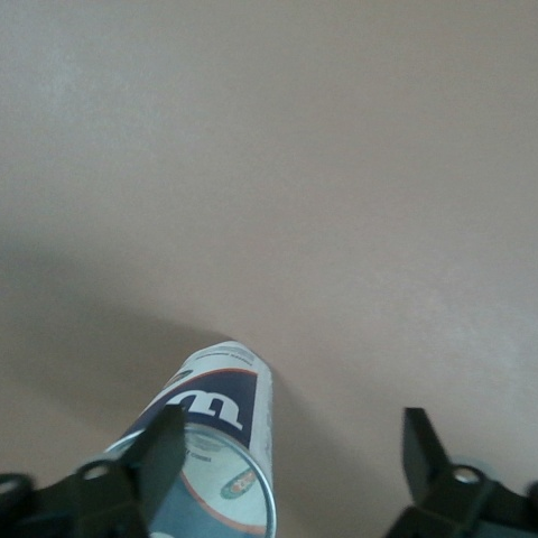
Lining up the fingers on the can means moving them 1.1 inches to the left and 0.9 inches down.
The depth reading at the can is 6.5 inches.
